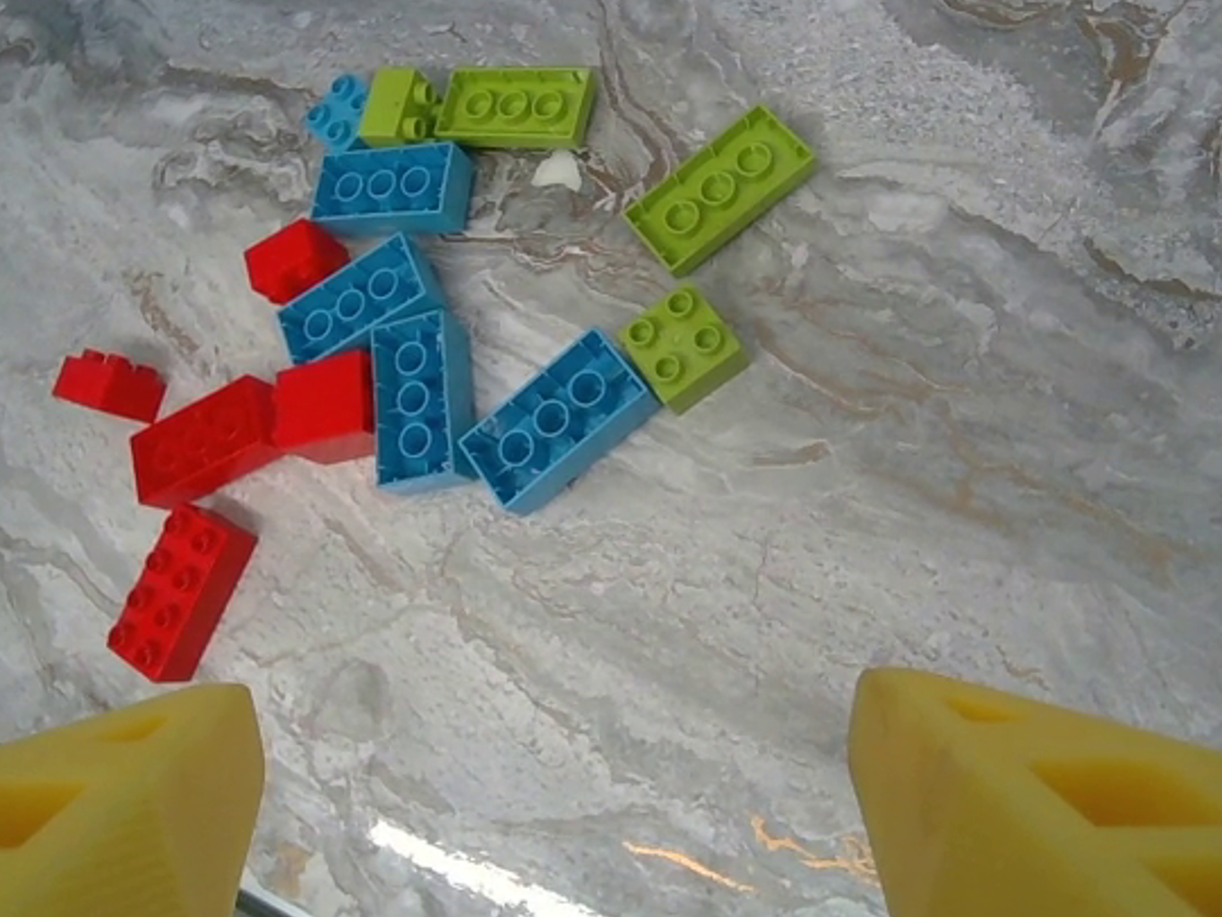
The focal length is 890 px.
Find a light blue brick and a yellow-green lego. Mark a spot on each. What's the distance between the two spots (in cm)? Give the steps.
Light blue brick: at (589, 399), depth ≈ 31.0 cm
Yellow-green lego: at (738, 177), depth ≈ 31.7 cm
Difference across the image ≈ 9.6 cm
Depth difference = 31.7 - 31.0 = 0.7 cm
Straight-line distance = √(difference across the image² + depth difference²) = √(9.6² + 0.7²) = 9.6 cm
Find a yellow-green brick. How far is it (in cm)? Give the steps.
Pixel: (401, 105)
Edges: (365, 107), (437, 107)
Span in pixels = 437 - 365 = 72 px
True span ≈ 3.0 cm
Distance from the camera = focal length · true span / span in pixels = 890 · 3.0 / 72 = 37.1 cm
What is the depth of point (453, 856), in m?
0.29
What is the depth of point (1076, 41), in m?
0.29
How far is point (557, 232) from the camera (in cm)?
34.9
